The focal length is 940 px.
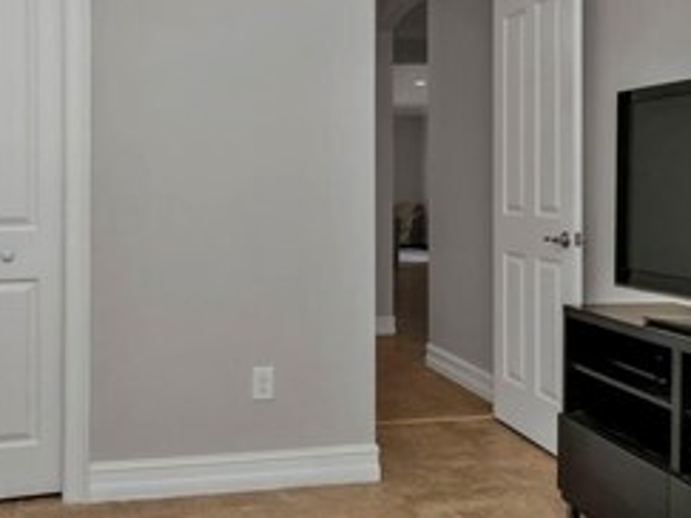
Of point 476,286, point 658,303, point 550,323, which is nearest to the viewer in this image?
point 658,303

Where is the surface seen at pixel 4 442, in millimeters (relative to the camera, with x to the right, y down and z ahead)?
(-1208, 647, 3443)

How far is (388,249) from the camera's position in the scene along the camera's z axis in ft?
25.2

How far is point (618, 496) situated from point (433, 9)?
3.77 meters

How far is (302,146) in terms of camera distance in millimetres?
3534

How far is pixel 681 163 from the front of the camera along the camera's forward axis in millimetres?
2563

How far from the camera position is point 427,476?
3644 mm

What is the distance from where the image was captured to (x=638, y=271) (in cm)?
280

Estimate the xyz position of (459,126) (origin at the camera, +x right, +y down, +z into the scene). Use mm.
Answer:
(667, -772, 5392)

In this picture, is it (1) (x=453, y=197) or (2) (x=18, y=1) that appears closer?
(2) (x=18, y=1)

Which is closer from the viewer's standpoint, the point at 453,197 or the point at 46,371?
the point at 46,371

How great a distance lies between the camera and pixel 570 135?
352 centimetres

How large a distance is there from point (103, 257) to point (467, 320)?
8.25ft

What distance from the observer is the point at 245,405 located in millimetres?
3545

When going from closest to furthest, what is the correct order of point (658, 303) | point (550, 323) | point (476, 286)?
point (658, 303) < point (550, 323) < point (476, 286)

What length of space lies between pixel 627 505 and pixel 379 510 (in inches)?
37.3

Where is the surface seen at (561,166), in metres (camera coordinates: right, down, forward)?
(0.84, -0.36, 3.60)

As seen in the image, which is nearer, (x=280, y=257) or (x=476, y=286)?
(x=280, y=257)

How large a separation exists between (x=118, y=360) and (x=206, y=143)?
841 millimetres

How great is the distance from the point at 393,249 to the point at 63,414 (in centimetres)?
476

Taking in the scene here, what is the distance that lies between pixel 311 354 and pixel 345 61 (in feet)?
3.68

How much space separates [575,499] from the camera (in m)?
2.95

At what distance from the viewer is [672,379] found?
241 cm
